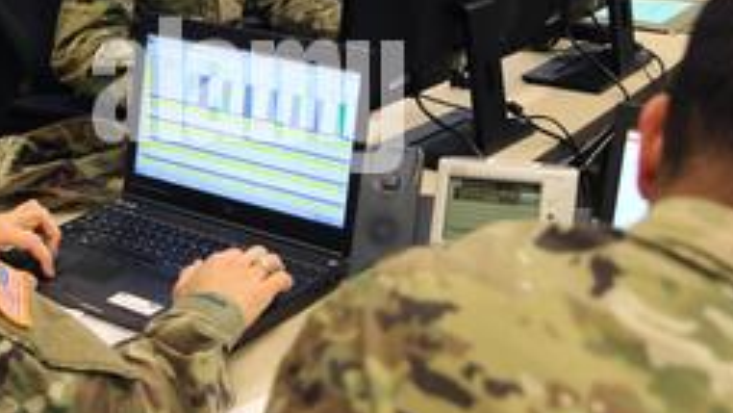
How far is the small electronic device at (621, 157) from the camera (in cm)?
159.1
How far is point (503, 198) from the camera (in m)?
1.598
